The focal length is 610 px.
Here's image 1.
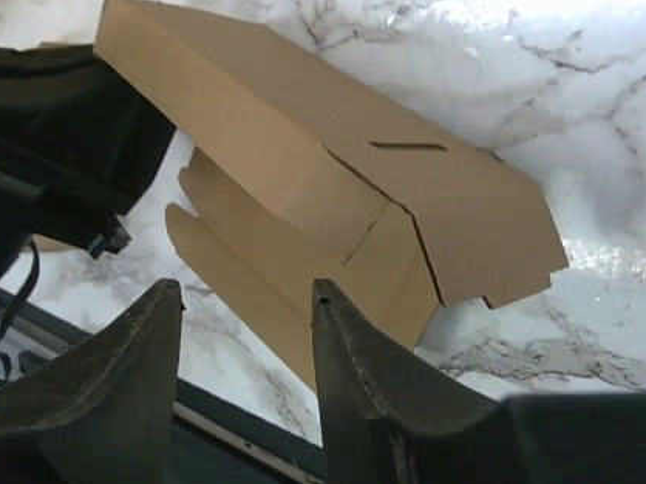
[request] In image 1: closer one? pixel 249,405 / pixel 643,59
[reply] pixel 643,59
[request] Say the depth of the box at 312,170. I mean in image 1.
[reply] approx. 157 mm
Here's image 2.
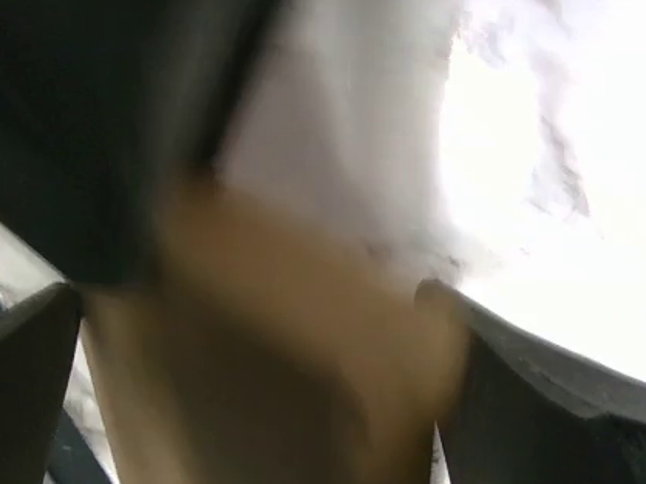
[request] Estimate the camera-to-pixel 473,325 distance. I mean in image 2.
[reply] approx. 111 mm
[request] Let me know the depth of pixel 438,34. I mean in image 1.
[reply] approx. 230 mm
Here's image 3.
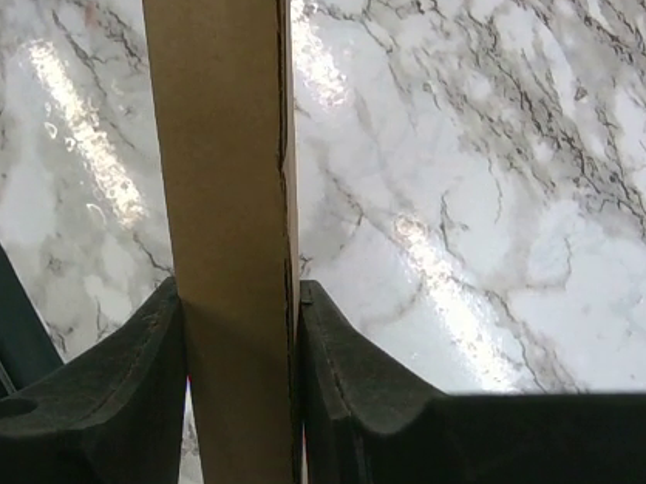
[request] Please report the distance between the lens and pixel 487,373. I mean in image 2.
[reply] approx. 103 mm
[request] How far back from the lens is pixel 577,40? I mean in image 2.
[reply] approx. 139 mm
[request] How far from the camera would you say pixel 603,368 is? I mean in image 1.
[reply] approx. 221 mm
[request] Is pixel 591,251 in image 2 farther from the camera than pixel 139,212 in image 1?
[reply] no
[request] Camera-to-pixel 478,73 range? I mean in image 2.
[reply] approx. 141 mm
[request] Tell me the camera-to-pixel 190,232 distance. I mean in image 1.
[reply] approx. 340 mm
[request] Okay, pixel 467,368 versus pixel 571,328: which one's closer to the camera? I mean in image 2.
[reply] pixel 467,368
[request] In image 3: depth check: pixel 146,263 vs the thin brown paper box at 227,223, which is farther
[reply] pixel 146,263
